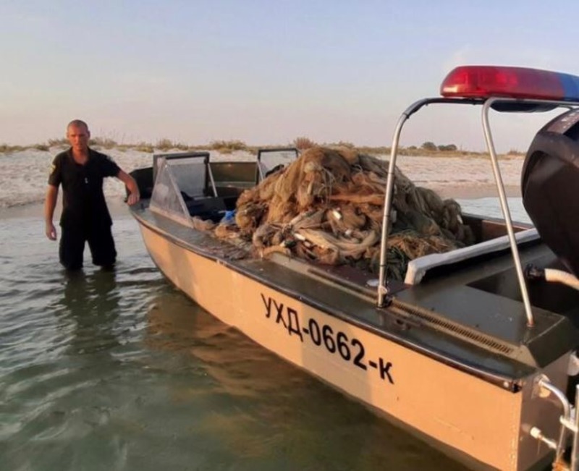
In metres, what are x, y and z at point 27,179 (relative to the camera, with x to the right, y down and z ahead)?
(-7.22, -1.55, 14.80)

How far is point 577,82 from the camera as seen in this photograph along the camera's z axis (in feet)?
8.08

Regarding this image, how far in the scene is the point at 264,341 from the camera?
13.5 ft

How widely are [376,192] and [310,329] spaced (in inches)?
56.3

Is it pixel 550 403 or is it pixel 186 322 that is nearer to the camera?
pixel 550 403

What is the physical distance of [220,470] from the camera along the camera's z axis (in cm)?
298

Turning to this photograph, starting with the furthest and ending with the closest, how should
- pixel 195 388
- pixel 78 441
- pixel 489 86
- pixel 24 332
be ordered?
pixel 24 332, pixel 195 388, pixel 78 441, pixel 489 86

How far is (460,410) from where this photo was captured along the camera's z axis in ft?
8.48

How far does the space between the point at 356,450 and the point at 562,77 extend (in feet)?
7.39

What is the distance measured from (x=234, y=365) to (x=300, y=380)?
61 cm

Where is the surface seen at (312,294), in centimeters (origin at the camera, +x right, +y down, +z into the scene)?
(15, 37, 343)

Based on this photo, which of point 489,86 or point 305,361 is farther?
point 305,361

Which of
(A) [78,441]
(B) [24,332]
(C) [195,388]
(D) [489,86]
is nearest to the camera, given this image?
(D) [489,86]

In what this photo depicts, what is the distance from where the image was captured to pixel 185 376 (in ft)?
13.4

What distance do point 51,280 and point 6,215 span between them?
5.53 metres

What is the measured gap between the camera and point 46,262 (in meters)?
7.42

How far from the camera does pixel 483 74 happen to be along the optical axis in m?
2.26

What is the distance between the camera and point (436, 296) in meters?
3.05

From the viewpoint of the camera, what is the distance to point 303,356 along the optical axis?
12.0ft

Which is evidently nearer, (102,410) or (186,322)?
(102,410)

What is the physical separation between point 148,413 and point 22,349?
1704 mm

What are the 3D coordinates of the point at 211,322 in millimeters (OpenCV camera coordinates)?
(-730, 815, 5047)

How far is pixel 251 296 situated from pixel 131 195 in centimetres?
337
